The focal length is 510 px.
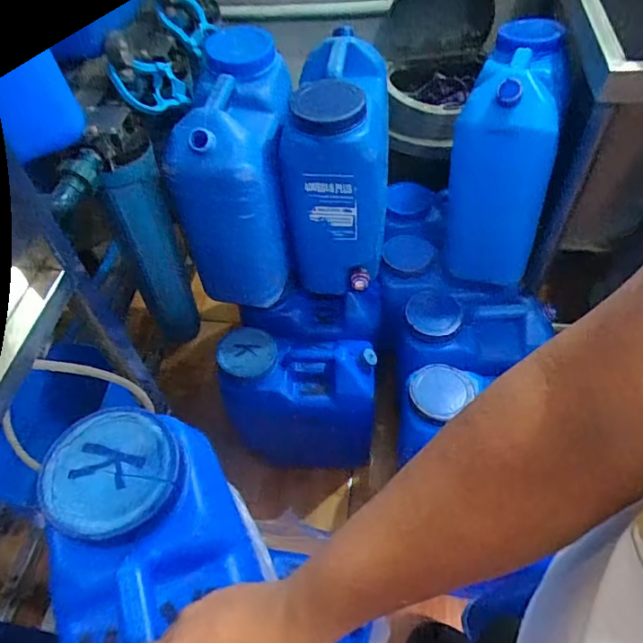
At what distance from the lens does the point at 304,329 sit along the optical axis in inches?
45.90

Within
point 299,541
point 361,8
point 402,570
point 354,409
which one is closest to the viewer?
point 402,570

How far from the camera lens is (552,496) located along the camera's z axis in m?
0.261

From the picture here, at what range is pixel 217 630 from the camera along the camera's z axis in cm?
31.6

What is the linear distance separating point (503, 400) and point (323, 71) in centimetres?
76.5

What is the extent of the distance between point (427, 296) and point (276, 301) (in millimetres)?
342

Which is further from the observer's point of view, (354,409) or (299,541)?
(354,409)

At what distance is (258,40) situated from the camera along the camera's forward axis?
0.889 m

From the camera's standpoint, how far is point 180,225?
3.169 feet

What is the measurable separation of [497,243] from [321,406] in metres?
0.533

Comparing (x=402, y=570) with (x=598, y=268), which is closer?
(x=402, y=570)

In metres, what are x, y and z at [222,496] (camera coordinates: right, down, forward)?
(-0.102, 0.179, 0.519)

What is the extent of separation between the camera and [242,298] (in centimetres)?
111.3

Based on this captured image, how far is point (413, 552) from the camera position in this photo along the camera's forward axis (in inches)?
10.94

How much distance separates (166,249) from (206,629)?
80.4cm

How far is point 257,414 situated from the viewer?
44.00 inches

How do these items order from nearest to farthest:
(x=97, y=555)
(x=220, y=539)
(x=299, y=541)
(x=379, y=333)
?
(x=97, y=555) → (x=220, y=539) → (x=299, y=541) → (x=379, y=333)

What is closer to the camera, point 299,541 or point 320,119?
point 320,119

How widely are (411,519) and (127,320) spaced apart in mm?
976

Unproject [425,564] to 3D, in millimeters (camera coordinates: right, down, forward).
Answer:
(57, 133, 278)

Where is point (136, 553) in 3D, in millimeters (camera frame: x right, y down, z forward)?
(-157, 197, 430)

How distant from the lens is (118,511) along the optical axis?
0.423 meters

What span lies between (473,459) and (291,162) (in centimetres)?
66.7
